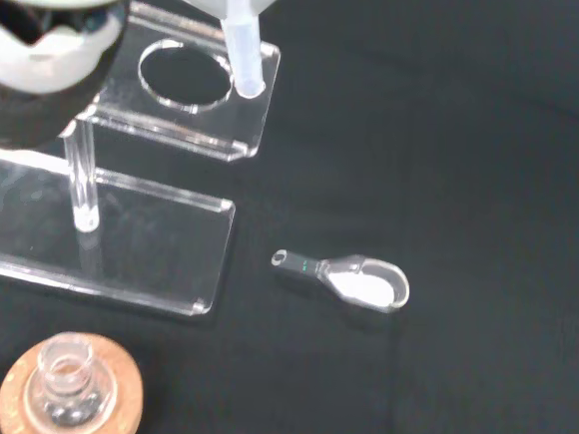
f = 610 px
**the depth at the surface at (420, 383)? A rough figure will do. Spell it out.**
Forty-three centimetres.

**What's the z-distance of the surface at (190, 252) from the camera? A rough figure will do. Spell it out.**
Forty-five centimetres.

**Give the 3D distance separating the surface at (410, 229) and the surface at (292, 67). A rough figure will do. Spell it out.**
Nineteen centimetres.

**Straight-line distance, the surface at (524, 142) to the surface at (420, 383)? A rough figure will do. Spell it out.**
Twenty-eight centimetres.

**Compute the depth of the surface at (292, 67) in camera coordinates. A rough figure will do. Spell it out.**
Fifty-seven centimetres.

